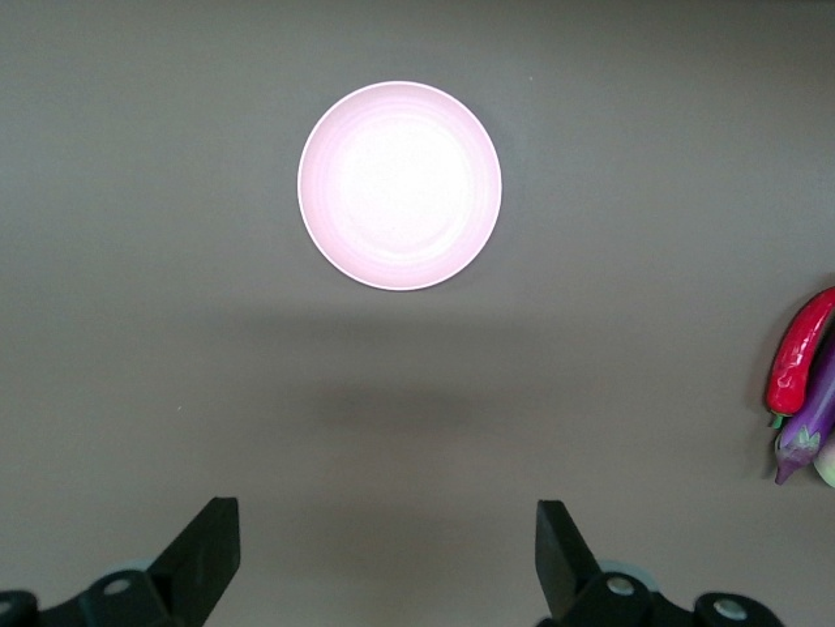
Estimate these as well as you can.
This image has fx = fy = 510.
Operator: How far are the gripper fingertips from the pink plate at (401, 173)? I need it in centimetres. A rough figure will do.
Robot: Approximately 40 cm
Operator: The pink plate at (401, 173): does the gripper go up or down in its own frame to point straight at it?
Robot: Up
